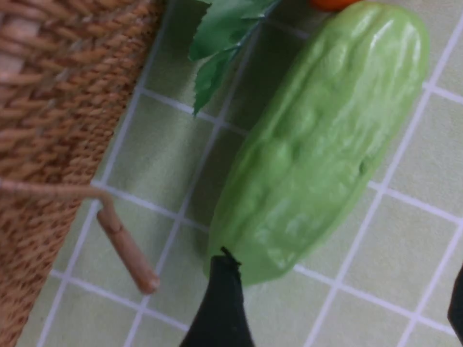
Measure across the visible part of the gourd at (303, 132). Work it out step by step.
True span ~ 4.5 cm
Edges: (266, 109), (371, 176)
Apparent span = sqrt((371 - 266)**2 + (176 - 109)**2) = 125 px
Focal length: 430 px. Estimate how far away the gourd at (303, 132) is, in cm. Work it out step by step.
Depth = focal length * true span / apparent span = 430 * 4.5 / 125 = 15.5 cm
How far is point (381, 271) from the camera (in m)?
0.198
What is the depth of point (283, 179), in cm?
15.2
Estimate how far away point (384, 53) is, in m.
0.145
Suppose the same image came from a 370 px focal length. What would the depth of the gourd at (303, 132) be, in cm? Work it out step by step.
Depth = focal length * true span / apparent span = 370 * 4.5 / 125 = 13.3 cm
